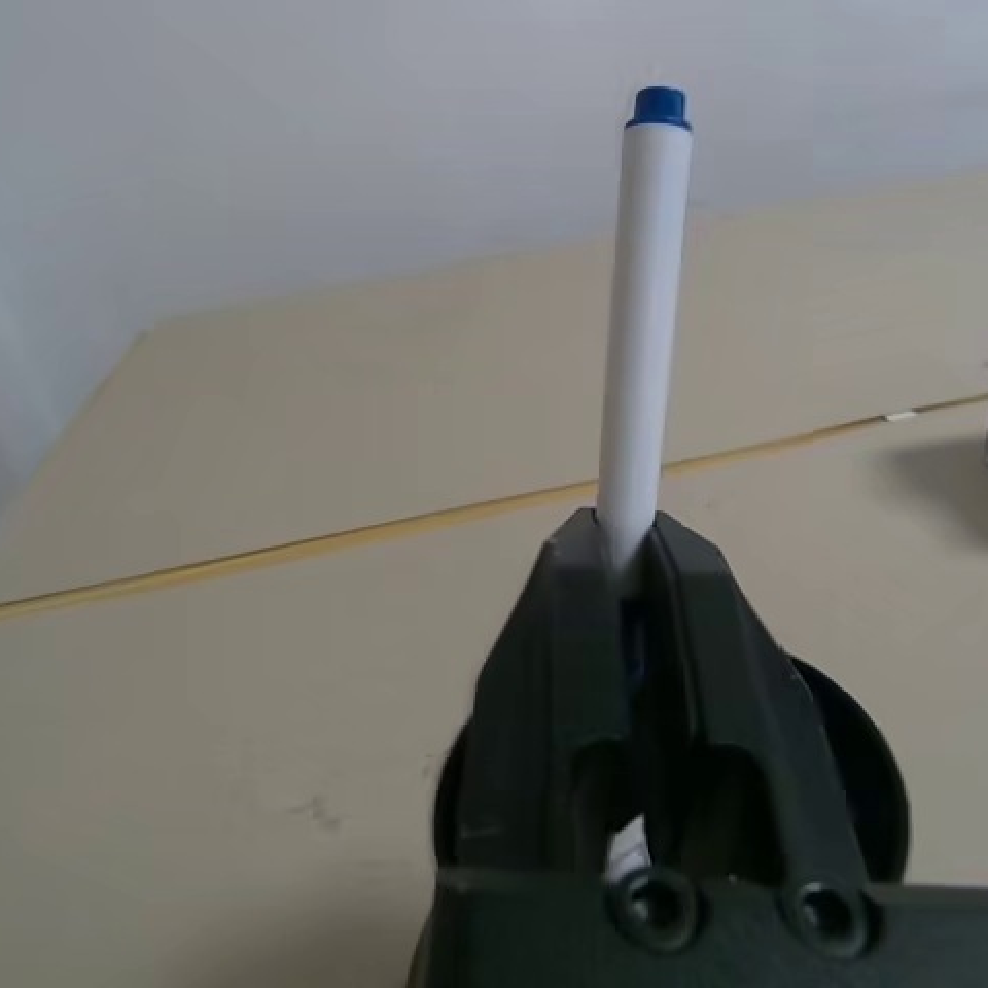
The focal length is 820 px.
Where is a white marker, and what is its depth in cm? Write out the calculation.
Pixel: (634, 332)
Endpoints: (619, 575), (662, 87)
Span in the image = sqrt((662 - 619)^2 + (575 - 87)^2) = 490 px
True span: about 6.8 cm
Distance from the camera = focal length * true span / span in the image = 820 * 6.8 / 490 = 11.4 cm
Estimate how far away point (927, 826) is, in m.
0.262
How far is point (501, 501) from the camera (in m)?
0.473
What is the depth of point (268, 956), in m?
0.256
